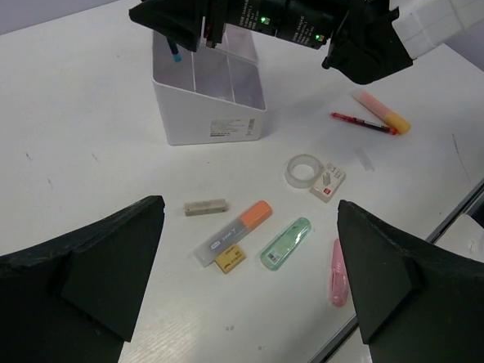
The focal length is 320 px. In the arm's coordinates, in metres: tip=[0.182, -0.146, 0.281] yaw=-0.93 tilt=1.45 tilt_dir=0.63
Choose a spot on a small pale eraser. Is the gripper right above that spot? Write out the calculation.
Small pale eraser: at (331, 178)
Where the gripper would land: (224, 306)
Gap right in the picture ≈ 0.142 m
Gap up in the picture ≈ 0.176 m
Picture right, in the arm's axes = (cos(yaw), sin(yaw)) = (cos(-0.93), sin(-0.93)) = (0.598, -0.802)
Picture up, in the arm's axes = (-sin(yaw), cos(yaw)) = (0.802, 0.598)
Move = gap right × picture right + gap up × picture up = 0.142 × (0.598, -0.802) + 0.176 × (0.802, 0.598) = (0.226, -0.009) m
Goal = tip + move = (0.182, -0.146) + (0.226, -0.009) = (0.408, -0.155) m
Length of the move = √(0.226² + (-0.009)²) = 0.226 m
Lined up (within 0.02 m)? 0.226 ≥ 0.02, so no
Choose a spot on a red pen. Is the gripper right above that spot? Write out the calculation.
Red pen: at (349, 119)
Where the gripper would land: (224, 306)
Gap right in the picture ≈ 0.188 m
Gap up in the picture ≈ 0.300 m
Picture right, in the arm's axes = (cos(yaw), sin(yaw)) = (cos(-0.93), sin(-0.93)) = (0.598, -0.802)
Picture up, in the arm's axes = (-sin(yaw), cos(yaw)) = (0.802, 0.598)
Move = gap right × picture right + gap up × picture up = 0.188 × (0.598, -0.802) + 0.300 × (0.802, 0.598) = (0.353, 0.029) m
Goal = tip + move = (0.182, -0.146) + (0.353, 0.029) = (0.535, -0.117) m
Length of the move = √(0.353² + 0.029²) = 0.354 m
Lined up (within 0.02 m)? 0.354 ≥ 0.02, so no
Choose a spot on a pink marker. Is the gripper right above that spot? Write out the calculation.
Pink marker: at (338, 272)
Where the gripper would land: (224, 306)
Gap right in the picture ≈ 0.141 m
Gap up in the picture ≈ 0.043 m
Picture right, in the arm's axes = (cos(yaw), sin(yaw)) = (cos(-0.93), sin(-0.93)) = (0.598, -0.802)
Picture up, in the arm's axes = (-sin(yaw), cos(yaw)) = (0.802, 0.598)
Move = gap right × picture right + gap up × picture up = 0.141 × (0.598, -0.802) + 0.043 × (0.802, 0.598) = (0.119, -0.087) m
Goal = tip + move = (0.182, -0.146) + (0.119, -0.087) = (0.301, -0.233) m
Length of the move = √(0.119² + (-0.087)²) = 0.147 m
Lined up (within 0.02 m)? 0.147 ≥ 0.02, so no
